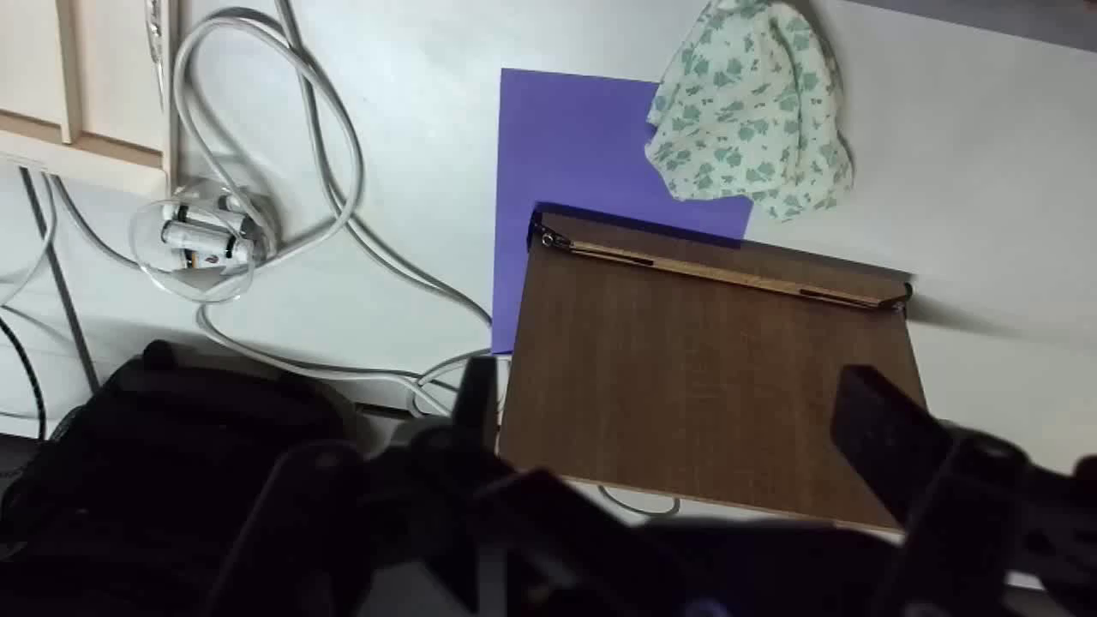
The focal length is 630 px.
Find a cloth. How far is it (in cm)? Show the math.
Pixel: (750, 110)
Edge pixels: (648, 110), (842, 110)
Size in pixels = 842 - 648 = 194 px
True size ≈ 16.7 cm
Depth = focal length × true size / size in pixels = 630 × 16.7 / 194 = 54.2 cm
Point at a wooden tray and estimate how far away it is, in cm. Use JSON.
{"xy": [94, 158], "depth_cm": 61.3}
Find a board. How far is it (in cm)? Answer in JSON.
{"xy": [704, 351], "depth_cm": 59.6}
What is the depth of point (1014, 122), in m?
0.58
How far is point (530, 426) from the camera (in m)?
0.53
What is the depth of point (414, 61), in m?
0.57
